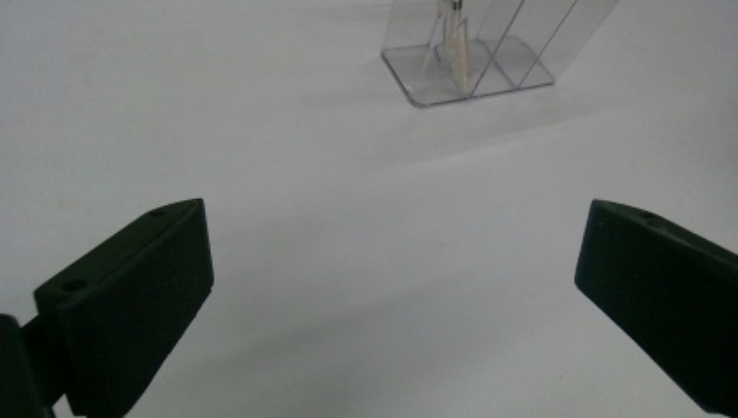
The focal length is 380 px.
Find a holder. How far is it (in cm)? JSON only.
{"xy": [467, 47], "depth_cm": 21.3}
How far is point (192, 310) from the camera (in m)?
0.09
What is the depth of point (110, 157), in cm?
18.6
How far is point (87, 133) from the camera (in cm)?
19.0
